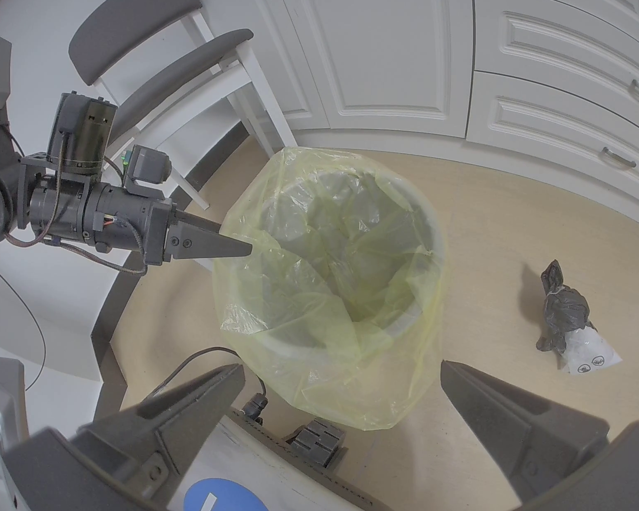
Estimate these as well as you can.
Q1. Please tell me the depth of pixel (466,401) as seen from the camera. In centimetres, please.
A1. about 6.2 centimeters

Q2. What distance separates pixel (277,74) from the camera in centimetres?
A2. about 51.6 centimeters

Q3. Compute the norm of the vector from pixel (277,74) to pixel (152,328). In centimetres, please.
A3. about 88.8 centimeters

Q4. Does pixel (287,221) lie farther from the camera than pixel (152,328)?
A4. nope

